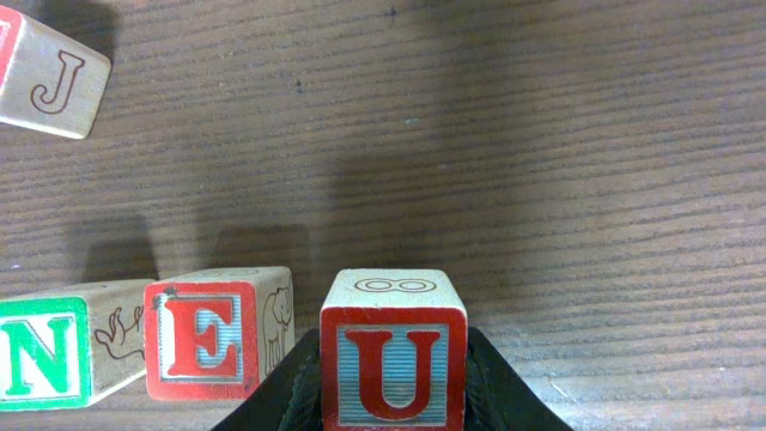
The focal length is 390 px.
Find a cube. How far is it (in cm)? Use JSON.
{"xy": [391, 321], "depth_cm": 7.6}
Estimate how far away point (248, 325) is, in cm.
9.6
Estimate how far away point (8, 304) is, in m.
0.102
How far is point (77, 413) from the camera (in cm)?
13.2
